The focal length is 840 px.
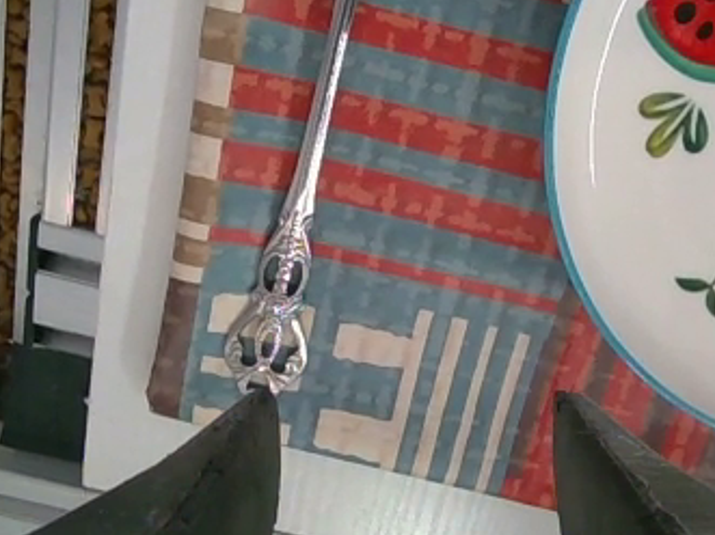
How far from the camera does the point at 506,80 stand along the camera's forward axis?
0.236 metres

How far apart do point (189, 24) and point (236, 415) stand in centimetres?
14.6

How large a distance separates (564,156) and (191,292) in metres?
0.118

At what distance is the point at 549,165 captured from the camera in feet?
0.728

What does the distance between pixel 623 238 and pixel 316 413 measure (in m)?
0.112

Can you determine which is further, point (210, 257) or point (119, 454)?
point (119, 454)

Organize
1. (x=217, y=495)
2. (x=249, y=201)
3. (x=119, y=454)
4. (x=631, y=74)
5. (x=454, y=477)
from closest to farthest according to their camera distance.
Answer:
(x=217, y=495)
(x=631, y=74)
(x=249, y=201)
(x=454, y=477)
(x=119, y=454)

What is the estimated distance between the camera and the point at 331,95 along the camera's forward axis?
9.28 inches

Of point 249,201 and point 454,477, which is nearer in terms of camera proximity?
point 249,201

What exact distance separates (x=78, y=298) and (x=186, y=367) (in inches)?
2.25

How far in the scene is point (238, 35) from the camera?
23.4 cm

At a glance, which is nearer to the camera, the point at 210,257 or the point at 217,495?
the point at 217,495

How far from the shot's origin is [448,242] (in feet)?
0.838

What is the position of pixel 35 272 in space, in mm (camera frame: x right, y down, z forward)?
(-112, 2, 303)

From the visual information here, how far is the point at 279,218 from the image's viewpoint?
0.824 feet

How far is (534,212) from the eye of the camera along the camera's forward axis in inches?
9.80

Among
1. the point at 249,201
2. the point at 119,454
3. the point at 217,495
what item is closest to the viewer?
the point at 217,495

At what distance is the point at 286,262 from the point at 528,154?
7.8 centimetres

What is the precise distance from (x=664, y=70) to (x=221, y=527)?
0.175 m

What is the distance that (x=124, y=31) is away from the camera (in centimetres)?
26.3

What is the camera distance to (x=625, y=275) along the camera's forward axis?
24.1cm

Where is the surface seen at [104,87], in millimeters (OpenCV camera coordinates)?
(-80, -57, 276)

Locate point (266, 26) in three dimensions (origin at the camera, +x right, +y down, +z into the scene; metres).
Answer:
(-0.024, -0.065, 0.234)
